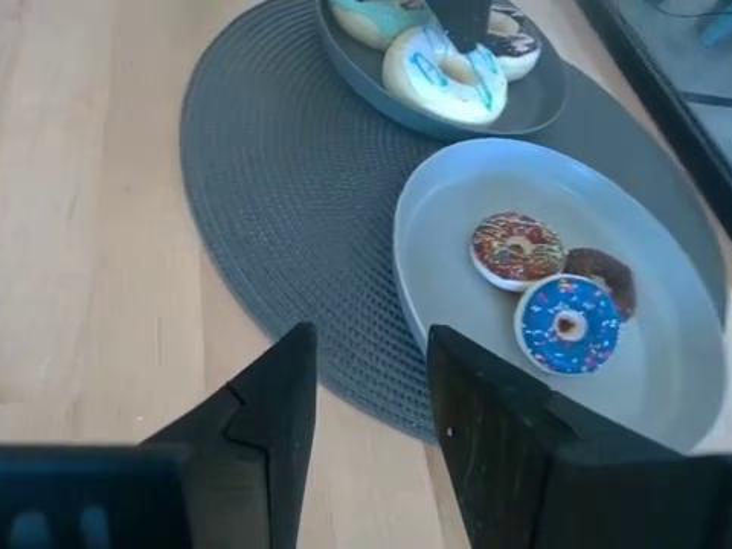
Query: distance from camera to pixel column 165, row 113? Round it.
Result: 11 in
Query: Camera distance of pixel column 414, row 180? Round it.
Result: 11 in
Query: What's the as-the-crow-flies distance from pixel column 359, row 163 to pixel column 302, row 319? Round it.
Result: 4 in
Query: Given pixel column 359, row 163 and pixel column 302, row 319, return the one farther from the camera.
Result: Pixel column 359, row 163
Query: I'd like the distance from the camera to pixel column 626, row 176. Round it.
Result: 15 in
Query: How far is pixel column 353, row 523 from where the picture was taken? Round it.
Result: 8 in
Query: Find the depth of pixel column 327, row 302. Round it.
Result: 9 in
